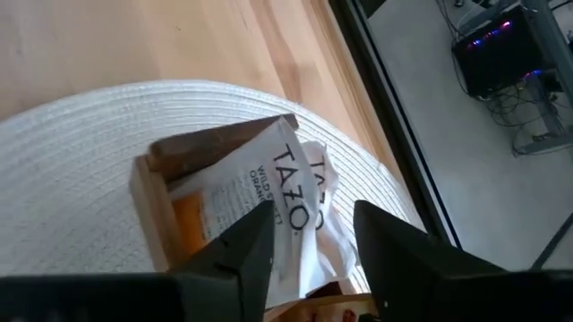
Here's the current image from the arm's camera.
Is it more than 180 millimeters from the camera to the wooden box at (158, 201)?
no
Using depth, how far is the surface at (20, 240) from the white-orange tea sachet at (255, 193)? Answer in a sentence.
As the crow flies, the surface at (20, 240) to the white-orange tea sachet at (255, 193) is 107 millimeters.
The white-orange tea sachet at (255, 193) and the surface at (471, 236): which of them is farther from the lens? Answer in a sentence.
Looking at the white-orange tea sachet at (255, 193) and the surface at (471, 236), the one further back is the surface at (471, 236).
